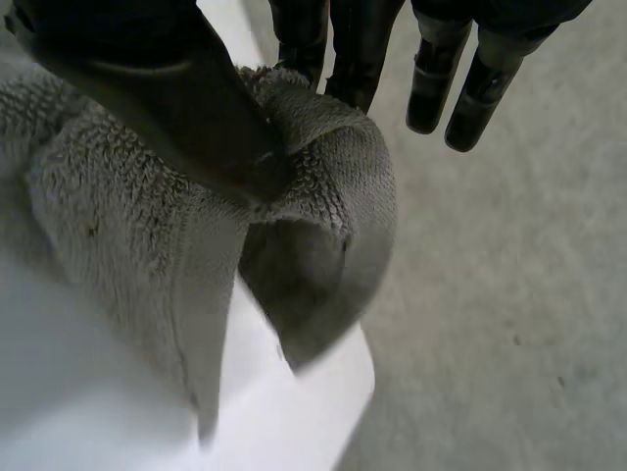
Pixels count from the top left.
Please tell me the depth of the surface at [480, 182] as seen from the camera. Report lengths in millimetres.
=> Looks like 539 millimeters.
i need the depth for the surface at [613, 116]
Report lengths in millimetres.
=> Depth: 476 millimeters.
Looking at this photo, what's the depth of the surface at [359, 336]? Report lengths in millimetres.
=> That's 595 millimeters.
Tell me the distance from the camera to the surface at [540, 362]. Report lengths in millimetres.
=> I'd say 529 millimeters.
